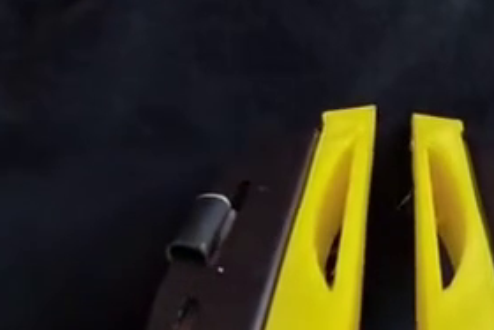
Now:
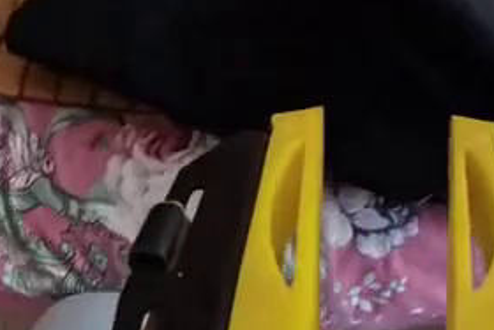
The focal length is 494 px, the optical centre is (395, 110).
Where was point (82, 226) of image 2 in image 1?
out of view
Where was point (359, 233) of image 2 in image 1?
out of view
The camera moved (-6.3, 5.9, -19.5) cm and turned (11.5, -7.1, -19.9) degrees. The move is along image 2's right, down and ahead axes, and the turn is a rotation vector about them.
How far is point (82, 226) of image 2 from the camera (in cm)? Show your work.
In image 1: out of view, so can't triangulate
Depth ≈ 28.4 cm
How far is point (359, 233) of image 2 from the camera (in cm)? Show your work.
In image 1: out of view, so can't triangulate
Depth ≈ 33.6 cm
